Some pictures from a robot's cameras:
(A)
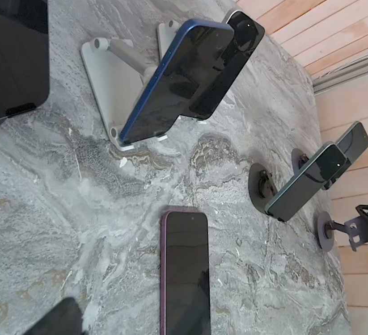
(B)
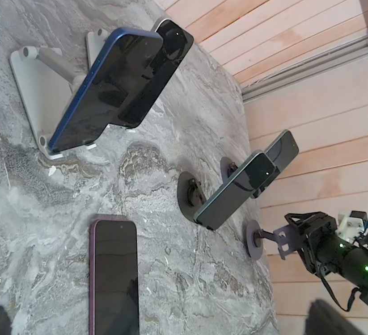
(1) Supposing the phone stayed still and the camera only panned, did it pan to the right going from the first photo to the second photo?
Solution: yes
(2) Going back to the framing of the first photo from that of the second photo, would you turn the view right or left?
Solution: left
